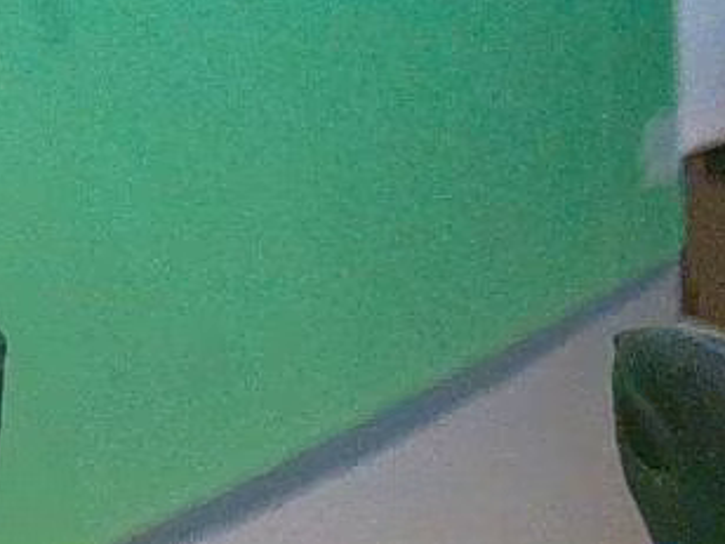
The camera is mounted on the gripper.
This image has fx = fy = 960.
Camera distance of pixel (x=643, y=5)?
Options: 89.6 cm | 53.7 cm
53.7 cm

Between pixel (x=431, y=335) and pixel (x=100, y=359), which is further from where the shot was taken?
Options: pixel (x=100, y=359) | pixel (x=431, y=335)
pixel (x=431, y=335)

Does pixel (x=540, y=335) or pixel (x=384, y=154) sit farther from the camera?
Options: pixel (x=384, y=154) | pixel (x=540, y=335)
pixel (x=540, y=335)

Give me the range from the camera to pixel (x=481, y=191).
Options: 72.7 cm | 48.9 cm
48.9 cm

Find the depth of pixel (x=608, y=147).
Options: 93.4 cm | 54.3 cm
54.3 cm

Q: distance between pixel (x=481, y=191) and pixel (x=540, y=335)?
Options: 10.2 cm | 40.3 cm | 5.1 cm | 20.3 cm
10.2 cm

